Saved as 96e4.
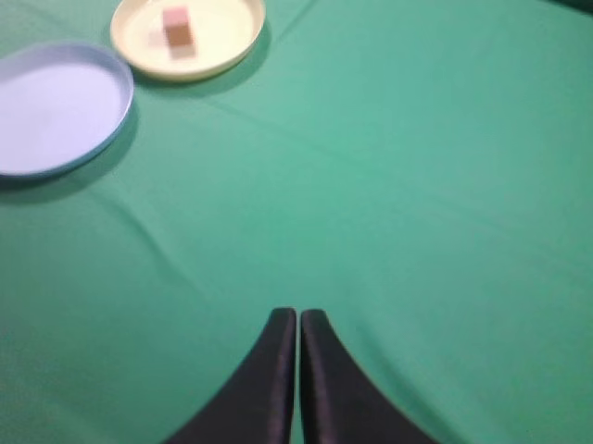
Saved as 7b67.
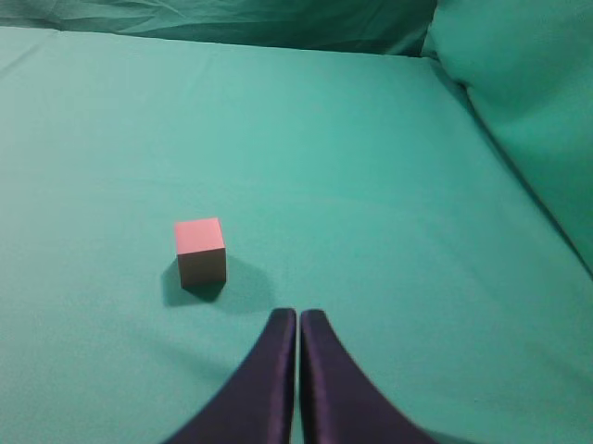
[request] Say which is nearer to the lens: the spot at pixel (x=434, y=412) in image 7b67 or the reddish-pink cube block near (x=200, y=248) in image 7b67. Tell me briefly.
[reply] The spot at pixel (x=434, y=412) in image 7b67 is the nearer one.
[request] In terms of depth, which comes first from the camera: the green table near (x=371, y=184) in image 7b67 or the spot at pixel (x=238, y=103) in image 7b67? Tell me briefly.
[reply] The green table near (x=371, y=184) in image 7b67 is closer to the camera.
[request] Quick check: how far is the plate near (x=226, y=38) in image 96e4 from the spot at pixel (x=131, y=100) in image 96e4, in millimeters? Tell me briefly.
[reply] I'd say 151 mm.
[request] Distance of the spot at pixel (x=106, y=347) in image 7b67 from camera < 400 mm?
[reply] yes
